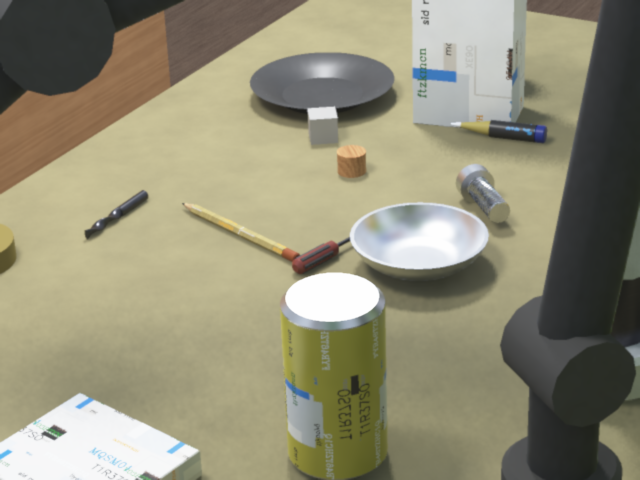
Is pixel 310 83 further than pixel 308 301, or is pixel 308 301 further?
pixel 310 83

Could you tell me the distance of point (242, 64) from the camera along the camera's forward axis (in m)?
1.643

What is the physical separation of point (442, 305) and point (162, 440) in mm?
277

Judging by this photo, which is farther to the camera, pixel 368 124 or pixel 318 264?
pixel 368 124

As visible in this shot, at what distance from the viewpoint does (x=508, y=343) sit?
3.086 feet

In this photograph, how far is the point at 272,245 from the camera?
1282mm

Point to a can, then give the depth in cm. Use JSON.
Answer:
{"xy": [335, 376], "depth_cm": 97.3}

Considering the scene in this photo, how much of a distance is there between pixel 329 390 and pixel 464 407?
5.65 inches

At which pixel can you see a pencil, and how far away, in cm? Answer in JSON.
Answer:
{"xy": [242, 232], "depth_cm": 130.5}

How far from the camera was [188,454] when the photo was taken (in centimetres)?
101.4

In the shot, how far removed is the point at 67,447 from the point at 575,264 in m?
0.359

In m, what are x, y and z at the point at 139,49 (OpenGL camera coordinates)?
(-0.230, 0.243, -2.001)

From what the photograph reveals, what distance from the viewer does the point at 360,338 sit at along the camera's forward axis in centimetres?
96.5

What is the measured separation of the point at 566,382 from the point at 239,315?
0.365 m

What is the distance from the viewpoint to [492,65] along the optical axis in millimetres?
1446

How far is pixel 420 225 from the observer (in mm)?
1293

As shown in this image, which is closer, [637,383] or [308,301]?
[308,301]

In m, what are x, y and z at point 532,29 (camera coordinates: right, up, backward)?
(0.230, 0.228, -1.702)

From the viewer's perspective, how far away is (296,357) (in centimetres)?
97.8
